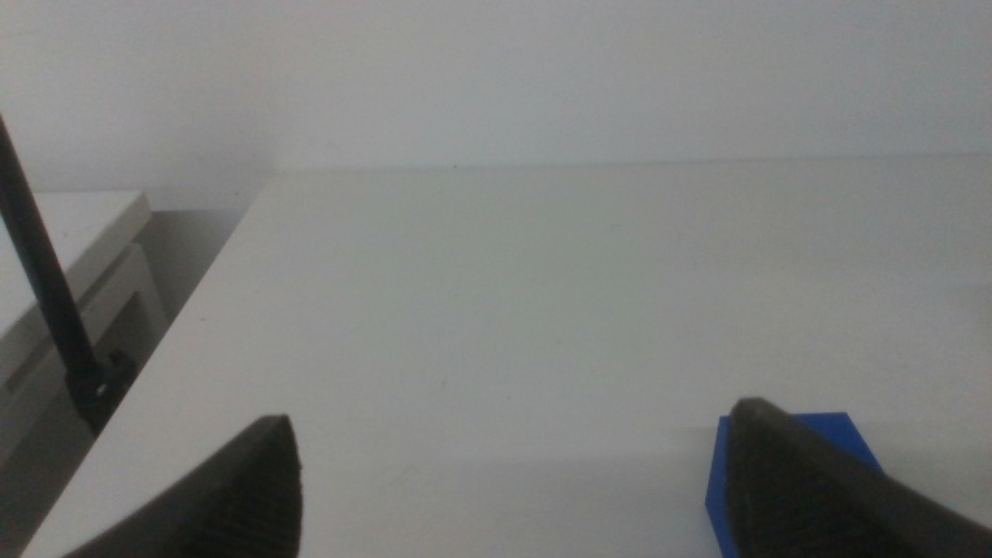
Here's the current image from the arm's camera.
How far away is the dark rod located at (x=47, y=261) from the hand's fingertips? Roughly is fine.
15 in

